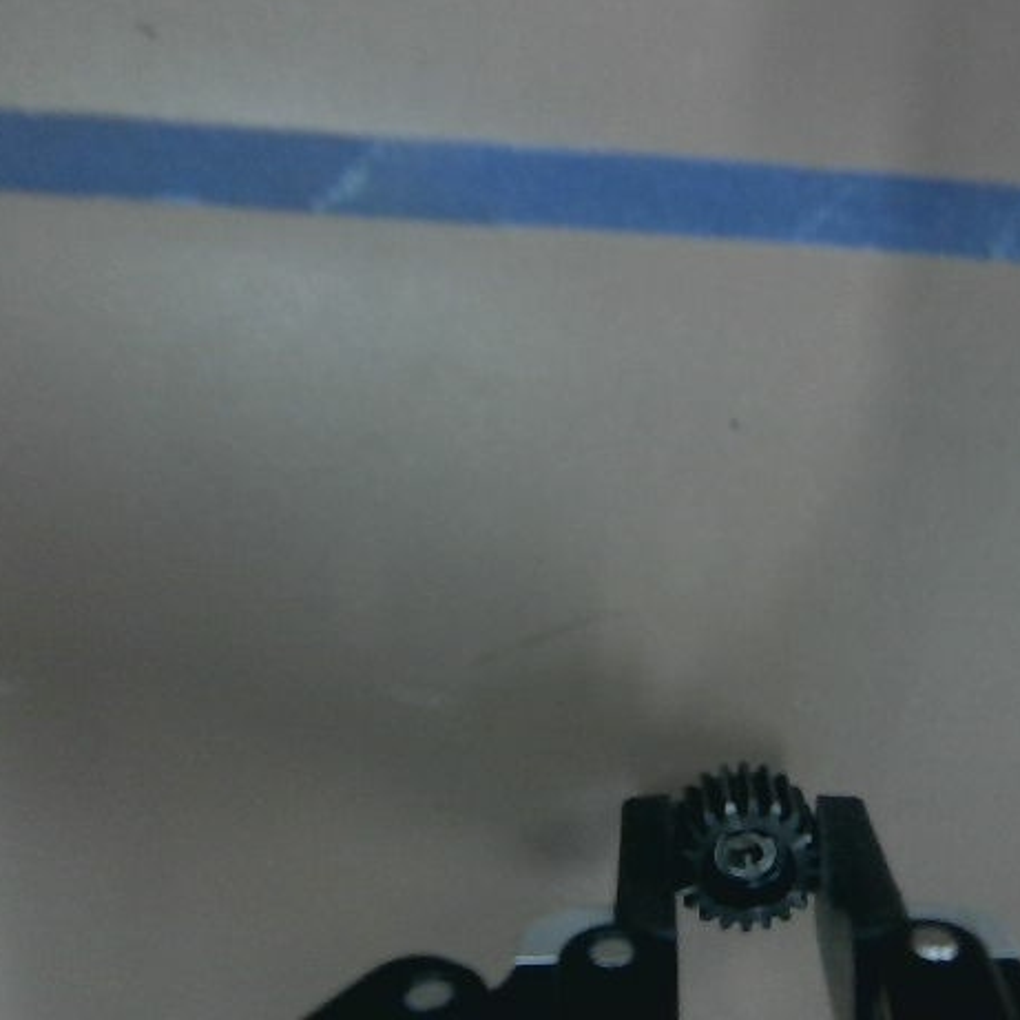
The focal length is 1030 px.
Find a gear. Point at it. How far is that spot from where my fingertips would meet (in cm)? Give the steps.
Where the fingertips would meet: pixel (742, 861), depth ~ 16.0 cm
Gear: pixel (742, 821), depth ~ 14.6 cm
Forward = object depth - fingertip depth = 14.6 - 16.0 = -1.4 cm
Right of the fingertips ~ -0.1 cm
Down from the fingertips ~ -1.1 cm
Straight-line distance = sqrt(forward**2 + right**2 + down**2) = sqrt((-1.4)**2 + (-0.1)**2 + (-1.1)**2) = 1.8 cm
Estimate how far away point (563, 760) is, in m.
0.16
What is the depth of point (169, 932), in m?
0.16
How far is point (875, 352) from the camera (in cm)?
14.4
